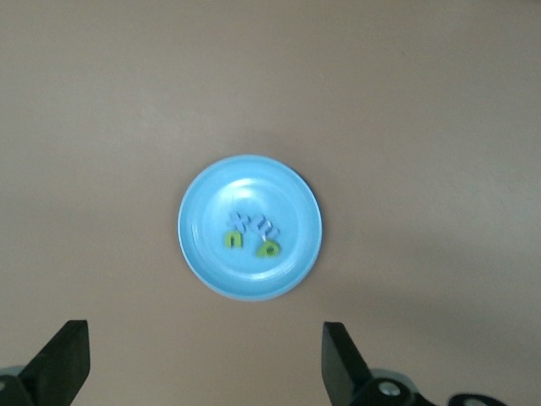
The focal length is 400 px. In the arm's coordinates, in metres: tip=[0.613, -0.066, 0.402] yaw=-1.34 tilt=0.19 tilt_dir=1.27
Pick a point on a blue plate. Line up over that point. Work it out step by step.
Blue plate: at (251, 225)
Spot straight below the gripper: (270, 240)
Offset right in the picture: about -0.026 m
Offset up in the picture: about 0.020 m
Picture right, in the arm's axes = (cos(yaw), sin(yaw)) = (cos(-1.34), sin(-1.34)) = (0.229, -0.973)
Picture up, in the arm's axes = (-sin(yaw), cos(yaw)) = (0.973, 0.229)
Move = offset right * picture right + offset up * picture up = -0.026 * (0.229, -0.973) + 0.020 * (0.973, 0.229) = (0.014, 0.030) m
Target = tip + move = (0.613, -0.066) + (0.014, 0.030) = (0.627, -0.036) m
Distance to move = sqrt(0.014^2 + 0.030^2) = 0.033 m
Lined up to begin with (within 0.02 m)? 0.033 >= 0.02, so no
